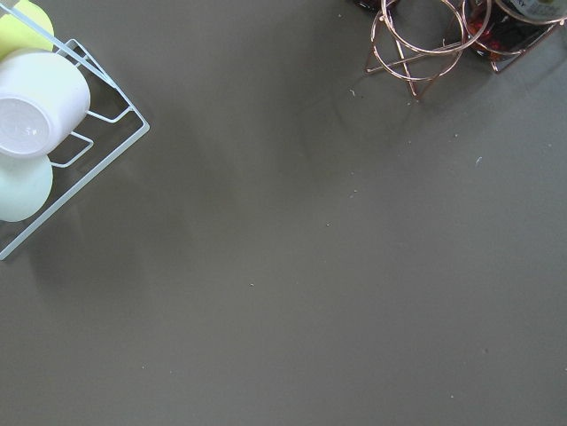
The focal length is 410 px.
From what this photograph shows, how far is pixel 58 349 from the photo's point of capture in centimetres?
45.4

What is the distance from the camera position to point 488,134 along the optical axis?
1.427 ft

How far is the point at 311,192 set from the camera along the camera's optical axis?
0.44 metres

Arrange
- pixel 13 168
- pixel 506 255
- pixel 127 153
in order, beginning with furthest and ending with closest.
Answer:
1. pixel 127 153
2. pixel 506 255
3. pixel 13 168

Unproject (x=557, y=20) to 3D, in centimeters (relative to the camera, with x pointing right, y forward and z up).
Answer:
(21.8, 32.6, 15.5)

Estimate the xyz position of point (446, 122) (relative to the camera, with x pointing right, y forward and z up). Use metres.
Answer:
(0.172, 0.438, 0.099)

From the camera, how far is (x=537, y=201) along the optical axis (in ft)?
1.41

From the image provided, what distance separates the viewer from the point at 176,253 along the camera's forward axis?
45.1cm

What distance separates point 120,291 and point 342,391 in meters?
0.26

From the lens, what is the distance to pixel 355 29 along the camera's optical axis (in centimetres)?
44.7

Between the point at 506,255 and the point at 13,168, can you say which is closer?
the point at 13,168

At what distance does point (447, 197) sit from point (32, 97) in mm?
387

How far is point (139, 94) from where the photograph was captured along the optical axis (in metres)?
0.46

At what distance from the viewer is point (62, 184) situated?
459 mm

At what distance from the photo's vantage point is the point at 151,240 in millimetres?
453

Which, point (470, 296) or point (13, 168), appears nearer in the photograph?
point (13, 168)

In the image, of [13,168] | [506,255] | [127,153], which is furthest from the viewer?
[127,153]

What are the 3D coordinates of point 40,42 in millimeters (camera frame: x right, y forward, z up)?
(-210, 354, 149)

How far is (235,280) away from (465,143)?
0.29 meters

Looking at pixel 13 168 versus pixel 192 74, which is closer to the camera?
pixel 13 168

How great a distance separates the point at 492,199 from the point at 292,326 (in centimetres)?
24.9

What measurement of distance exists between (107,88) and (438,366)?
46.7 centimetres

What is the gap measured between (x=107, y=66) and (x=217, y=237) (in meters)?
0.23
